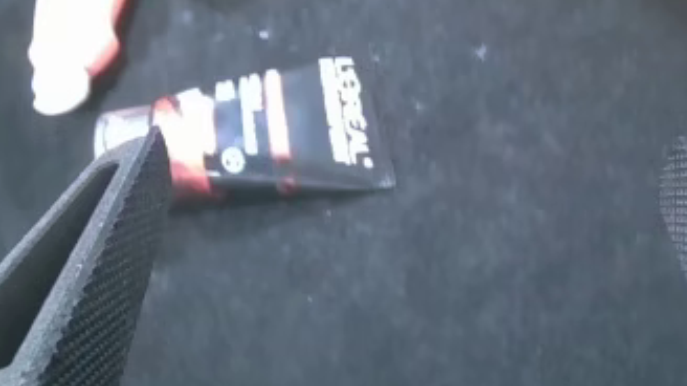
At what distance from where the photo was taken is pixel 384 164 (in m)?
0.308

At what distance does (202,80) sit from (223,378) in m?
0.159

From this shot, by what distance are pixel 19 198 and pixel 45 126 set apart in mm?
45

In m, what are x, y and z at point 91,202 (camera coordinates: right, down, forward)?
(-0.042, 0.002, 0.115)

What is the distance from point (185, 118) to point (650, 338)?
0.214 meters

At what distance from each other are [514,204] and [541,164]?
20mm

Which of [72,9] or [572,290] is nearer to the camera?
[572,290]

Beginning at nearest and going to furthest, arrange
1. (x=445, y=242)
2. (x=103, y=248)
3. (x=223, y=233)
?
(x=103, y=248)
(x=445, y=242)
(x=223, y=233)

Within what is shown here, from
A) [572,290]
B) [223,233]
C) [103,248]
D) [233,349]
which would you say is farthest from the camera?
[223,233]

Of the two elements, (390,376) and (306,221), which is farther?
(306,221)

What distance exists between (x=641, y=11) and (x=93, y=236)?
0.256 metres

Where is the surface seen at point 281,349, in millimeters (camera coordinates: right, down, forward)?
(-27, 68, 299)

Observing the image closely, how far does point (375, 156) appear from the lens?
1.015 feet

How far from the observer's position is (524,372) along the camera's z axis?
25.5 centimetres

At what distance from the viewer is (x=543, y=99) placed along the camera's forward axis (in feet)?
0.945

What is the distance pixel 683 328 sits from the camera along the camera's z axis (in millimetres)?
238

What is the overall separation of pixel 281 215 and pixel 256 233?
15 millimetres

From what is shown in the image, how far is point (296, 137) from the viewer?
1.008 ft

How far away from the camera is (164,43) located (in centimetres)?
39.2

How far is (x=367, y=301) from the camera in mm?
290

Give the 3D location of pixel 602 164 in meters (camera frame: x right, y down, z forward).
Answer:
(0.104, -0.011, 0.269)

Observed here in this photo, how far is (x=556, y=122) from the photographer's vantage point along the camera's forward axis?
0.926 feet

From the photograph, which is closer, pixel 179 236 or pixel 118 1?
pixel 179 236
